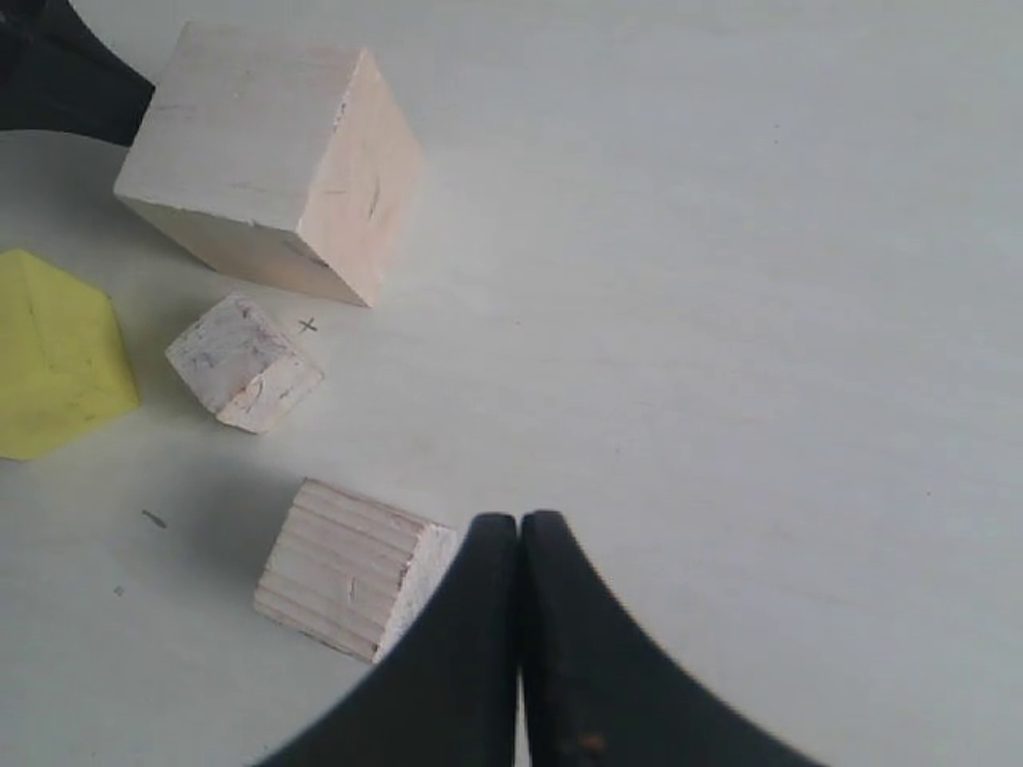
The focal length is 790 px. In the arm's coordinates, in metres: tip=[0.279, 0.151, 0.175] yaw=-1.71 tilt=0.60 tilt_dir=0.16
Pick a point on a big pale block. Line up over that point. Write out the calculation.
Big pale block: at (256, 152)
Going straight down, the gripper lands at: (598, 547)
Offset right in the image: about -0.121 m
Offset up in the image: about 0.140 m
Image right, in the arm's axes = (cos(yaw), sin(yaw)) = (cos(-1.71), sin(-1.71)) = (-0.139, -0.990)
Image up, in the arm's axes = (-sin(yaw), cos(yaw)) = (0.990, -0.139)
Move = offset right * image right + offset up * image up = -0.121 * (-0.139, -0.990) + 0.140 * (0.990, -0.139) = (0.155, 0.100) m
New position = tip + move = (0.279, 0.151) + (0.155, 0.100) = (0.434, 0.251) m
Distance to move = sqrt(0.155^2 + 0.100^2) = 0.184 m
Already lined up (within 0.02 m)? 0.184 >= 0.02, so no
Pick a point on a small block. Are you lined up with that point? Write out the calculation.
Small block: at (240, 366)
Going straight down, the gripper lands at: (598, 547)
Offset right in the image: about -0.140 m
Offset up in the image: about 0.067 m
Image right, in the arm's axes = (cos(yaw), sin(yaw)) = (cos(-1.71), sin(-1.71)) = (-0.139, -0.990)
Image up, in the arm's axes = (-sin(yaw), cos(yaw)) = (0.990, -0.139)
Move = offset right * image right + offset up * image up = -0.140 * (-0.139, -0.990) + 0.067 * (0.990, -0.139) = (0.086, 0.129) m
New position = tip + move = (0.279, 0.151) + (0.086, 0.129) = (0.365, 0.280) m
Distance to move = sqrt(0.086^2 + 0.129^2) = 0.155 m
Lined up (within 0.02 m)? 0.155 >= 0.02, so no
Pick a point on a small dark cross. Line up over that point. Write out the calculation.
Small dark cross: at (307, 326)
Going straight down, the gripper lands at: (598, 547)
Offset right in the image: about -0.132 m
Offset up in the image: about 0.095 m
Image right, in the arm's axes = (cos(yaw), sin(yaw)) = (cos(-1.71), sin(-1.71)) = (-0.139, -0.990)
Image up, in the arm's axes = (-sin(yaw), cos(yaw)) = (0.990, -0.139)
Move = offset right * image right + offset up * image up = -0.132 * (-0.139, -0.990) + 0.095 * (0.990, -0.139) = (0.112, 0.117) m
New position = tip + move = (0.279, 0.151) + (0.112, 0.117) = (0.391, 0.268) m
Distance to move = sqrt(0.112^2 + 0.117^2) = 0.162 m
Already lined up (within 0.02 m)? 0.162 >= 0.02, so no
